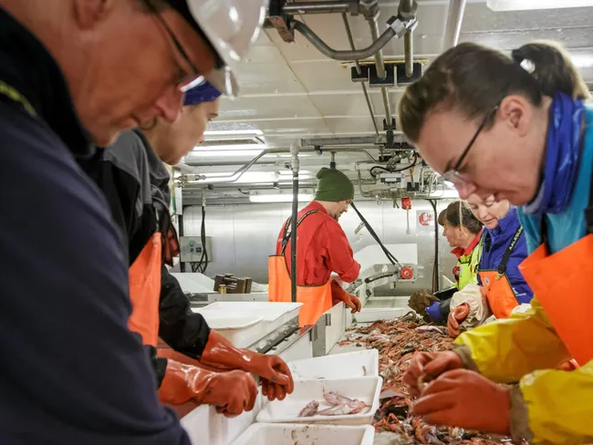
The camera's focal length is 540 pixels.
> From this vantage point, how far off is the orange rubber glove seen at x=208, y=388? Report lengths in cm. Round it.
approximately 133 cm
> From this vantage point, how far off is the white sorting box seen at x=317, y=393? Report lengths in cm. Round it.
approximately 170 cm
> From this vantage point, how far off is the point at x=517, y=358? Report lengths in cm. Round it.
approximately 125 cm
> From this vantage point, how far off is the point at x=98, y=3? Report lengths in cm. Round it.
approximately 77 cm
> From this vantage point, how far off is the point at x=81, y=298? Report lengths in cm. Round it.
approximately 70 cm
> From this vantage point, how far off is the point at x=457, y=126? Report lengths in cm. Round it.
approximately 110 cm
